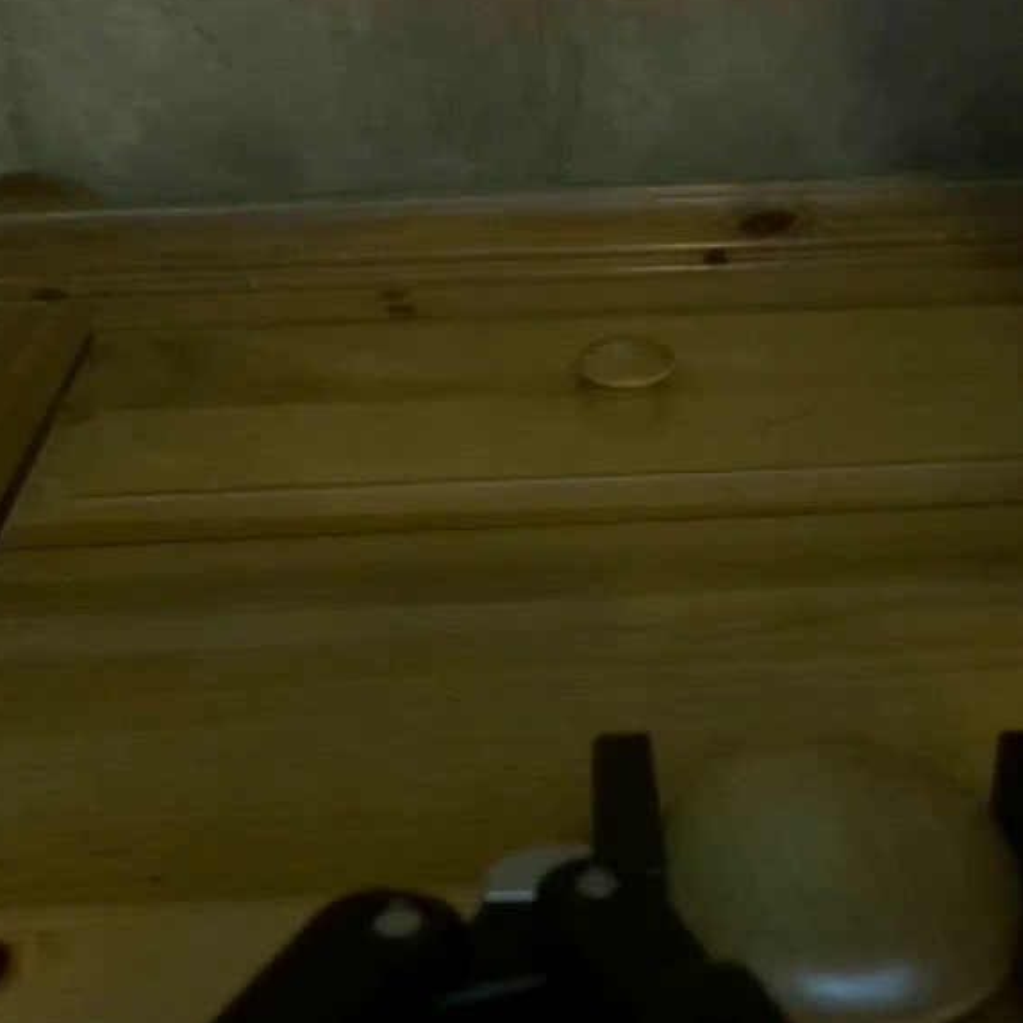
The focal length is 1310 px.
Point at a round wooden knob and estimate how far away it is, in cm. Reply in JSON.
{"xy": [625, 359], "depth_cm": 60.9}
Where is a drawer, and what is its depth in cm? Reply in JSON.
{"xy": [411, 422], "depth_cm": 57.9}
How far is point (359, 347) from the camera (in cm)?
63.0
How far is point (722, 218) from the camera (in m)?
0.71
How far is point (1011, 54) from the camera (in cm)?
74.4
